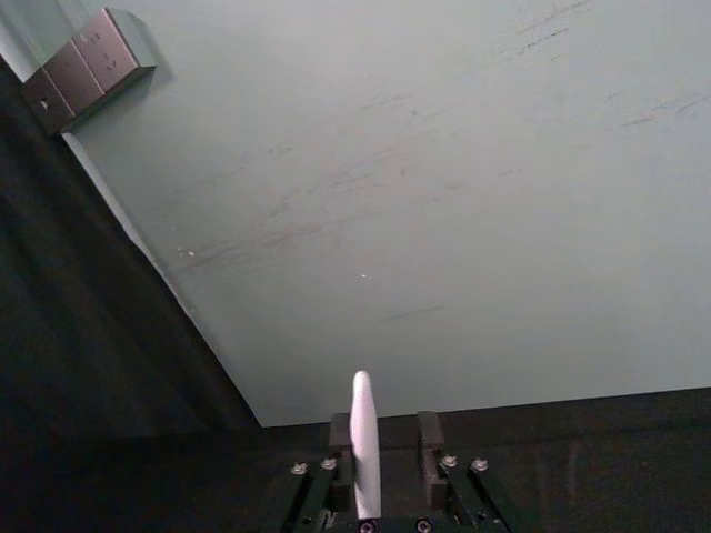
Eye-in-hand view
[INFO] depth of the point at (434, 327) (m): 0.736
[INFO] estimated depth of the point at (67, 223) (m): 0.788
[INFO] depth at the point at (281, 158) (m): 0.685
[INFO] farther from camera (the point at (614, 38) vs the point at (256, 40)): point at (256, 40)
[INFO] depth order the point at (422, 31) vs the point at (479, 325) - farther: point at (479, 325)
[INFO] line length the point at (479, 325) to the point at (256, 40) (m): 0.546
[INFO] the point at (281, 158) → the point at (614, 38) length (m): 0.460
